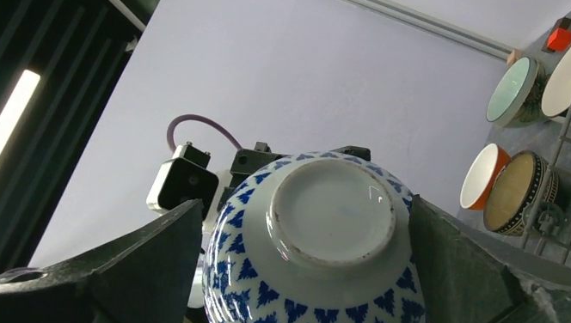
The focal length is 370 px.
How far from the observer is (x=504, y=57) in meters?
0.89

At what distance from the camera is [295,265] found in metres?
0.12

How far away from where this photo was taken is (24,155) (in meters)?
2.35

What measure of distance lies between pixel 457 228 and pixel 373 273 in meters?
0.03

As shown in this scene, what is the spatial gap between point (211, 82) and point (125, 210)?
39.9 cm

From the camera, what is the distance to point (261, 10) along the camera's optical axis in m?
1.00

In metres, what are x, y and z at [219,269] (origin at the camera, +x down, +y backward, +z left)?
(0.039, -0.136, 0.024)

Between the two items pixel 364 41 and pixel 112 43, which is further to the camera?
pixel 112 43

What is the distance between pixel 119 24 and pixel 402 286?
9.383ft

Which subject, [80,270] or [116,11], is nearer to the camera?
[80,270]

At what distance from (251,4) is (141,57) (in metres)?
0.33

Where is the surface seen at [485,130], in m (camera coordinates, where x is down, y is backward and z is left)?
(-0.077, -0.884, -0.493)

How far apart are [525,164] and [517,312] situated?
1.463 ft

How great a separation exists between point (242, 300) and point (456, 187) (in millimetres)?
865

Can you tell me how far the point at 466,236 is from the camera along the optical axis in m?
0.10

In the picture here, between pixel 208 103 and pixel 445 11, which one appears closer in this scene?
pixel 445 11

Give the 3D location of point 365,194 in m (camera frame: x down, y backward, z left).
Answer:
(0.012, -0.134, -0.029)

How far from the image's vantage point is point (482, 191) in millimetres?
543

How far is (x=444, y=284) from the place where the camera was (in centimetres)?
10.8

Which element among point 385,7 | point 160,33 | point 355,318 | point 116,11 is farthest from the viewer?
point 116,11

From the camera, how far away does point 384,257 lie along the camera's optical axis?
127 millimetres

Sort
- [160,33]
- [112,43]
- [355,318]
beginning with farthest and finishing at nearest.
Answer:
[112,43]
[160,33]
[355,318]

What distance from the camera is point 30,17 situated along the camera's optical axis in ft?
7.13
